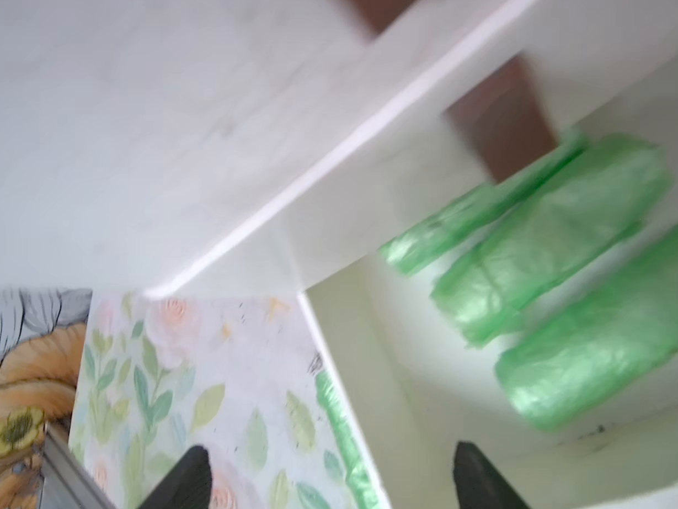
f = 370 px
Query: i need the depth for the point at (626, 36)
(in centimetres)
Result: 9.6 centimeters
Query: Which is the closer of the two, the point at (427, 26) or the point at (277, 431)?
Result: The point at (427, 26)
Query: how much farther is the point at (468, 81) compared to the point at (103, 118)
(in centimetres)
Result: 2.4 centimeters
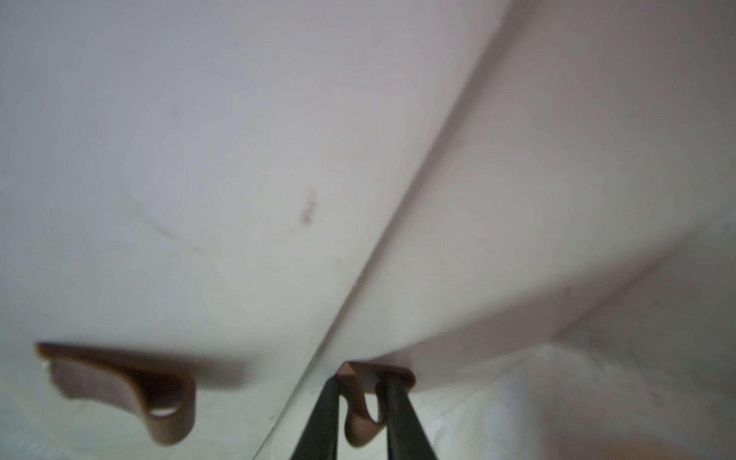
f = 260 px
Query: i need the depth for the point at (268, 128)
(in centimetres)
Result: 3.9 centimeters
Query: Which is the closer of the two, the point at (177, 364) or the point at (214, 224)?
Result: The point at (214, 224)
